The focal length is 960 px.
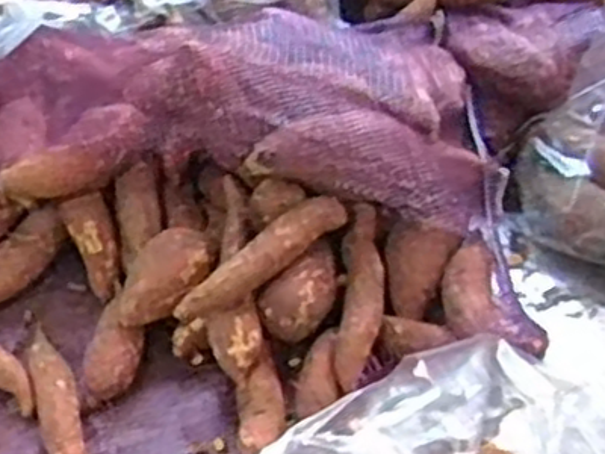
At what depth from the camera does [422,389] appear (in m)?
0.612

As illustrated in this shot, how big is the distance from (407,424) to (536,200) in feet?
1.240

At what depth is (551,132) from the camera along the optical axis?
0.932 meters

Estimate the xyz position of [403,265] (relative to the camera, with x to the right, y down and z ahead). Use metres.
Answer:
(0.091, 0.035, 0.879)

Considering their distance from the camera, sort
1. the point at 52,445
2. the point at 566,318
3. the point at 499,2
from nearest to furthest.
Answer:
the point at 52,445, the point at 566,318, the point at 499,2

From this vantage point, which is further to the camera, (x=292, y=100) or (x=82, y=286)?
(x=82, y=286)

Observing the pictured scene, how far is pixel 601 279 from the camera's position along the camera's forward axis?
914mm

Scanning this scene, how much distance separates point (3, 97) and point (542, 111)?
55.6cm

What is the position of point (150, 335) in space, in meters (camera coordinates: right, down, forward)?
(-0.142, 0.101, 0.892)

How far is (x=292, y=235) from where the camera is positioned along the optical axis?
2.747ft

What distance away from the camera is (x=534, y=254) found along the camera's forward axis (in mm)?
947

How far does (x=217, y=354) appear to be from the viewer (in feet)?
2.655

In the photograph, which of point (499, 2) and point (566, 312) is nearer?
point (566, 312)

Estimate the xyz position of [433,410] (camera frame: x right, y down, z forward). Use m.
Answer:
(0.083, 0.117, 0.610)

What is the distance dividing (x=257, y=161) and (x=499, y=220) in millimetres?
264

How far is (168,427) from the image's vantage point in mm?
827

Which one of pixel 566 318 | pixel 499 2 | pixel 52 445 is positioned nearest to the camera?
pixel 52 445

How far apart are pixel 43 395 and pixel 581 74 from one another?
59.7 cm

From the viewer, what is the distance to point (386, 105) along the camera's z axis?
0.893 meters

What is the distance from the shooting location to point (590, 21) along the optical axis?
3.073 feet

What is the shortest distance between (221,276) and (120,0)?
453mm

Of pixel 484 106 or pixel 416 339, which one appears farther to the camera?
pixel 484 106

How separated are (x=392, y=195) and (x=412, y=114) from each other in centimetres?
10.0
